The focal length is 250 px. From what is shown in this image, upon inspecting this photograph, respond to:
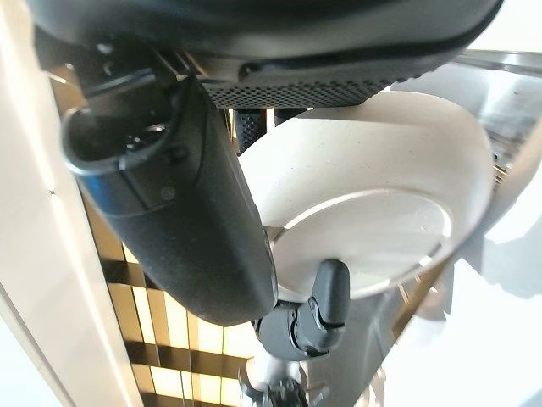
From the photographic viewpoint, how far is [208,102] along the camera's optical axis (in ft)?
0.18

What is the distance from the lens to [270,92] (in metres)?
0.07

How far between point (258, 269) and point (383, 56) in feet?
0.20

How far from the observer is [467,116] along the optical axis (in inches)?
4.63

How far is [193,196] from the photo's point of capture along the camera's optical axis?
0.05 metres

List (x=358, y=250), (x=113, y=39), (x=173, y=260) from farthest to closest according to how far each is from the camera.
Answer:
(x=358, y=250)
(x=173, y=260)
(x=113, y=39)

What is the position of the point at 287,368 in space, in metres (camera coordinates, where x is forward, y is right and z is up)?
(0.258, 0.017, -0.158)

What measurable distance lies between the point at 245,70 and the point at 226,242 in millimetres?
38

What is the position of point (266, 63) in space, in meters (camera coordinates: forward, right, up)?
(0.052, -0.001, 0.030)

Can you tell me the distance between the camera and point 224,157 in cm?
5.8

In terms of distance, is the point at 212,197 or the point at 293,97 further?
the point at 293,97

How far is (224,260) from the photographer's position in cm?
6.5

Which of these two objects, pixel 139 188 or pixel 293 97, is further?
pixel 293 97

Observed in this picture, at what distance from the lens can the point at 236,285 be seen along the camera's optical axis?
7.2 cm

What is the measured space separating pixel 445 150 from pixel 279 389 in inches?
10.41

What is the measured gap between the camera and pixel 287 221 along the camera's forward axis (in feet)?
0.34

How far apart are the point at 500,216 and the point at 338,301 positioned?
13.6cm

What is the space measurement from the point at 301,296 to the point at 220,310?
0.323 feet

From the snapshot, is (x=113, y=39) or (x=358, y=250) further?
(x=358, y=250)

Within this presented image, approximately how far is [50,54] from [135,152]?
0.02 m

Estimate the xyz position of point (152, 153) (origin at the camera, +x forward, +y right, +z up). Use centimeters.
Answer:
(4.5, -2.1, 1.0)

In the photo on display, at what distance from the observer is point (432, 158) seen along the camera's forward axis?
0.341 ft

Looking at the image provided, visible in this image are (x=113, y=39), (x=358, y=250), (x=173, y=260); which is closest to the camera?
(x=113, y=39)
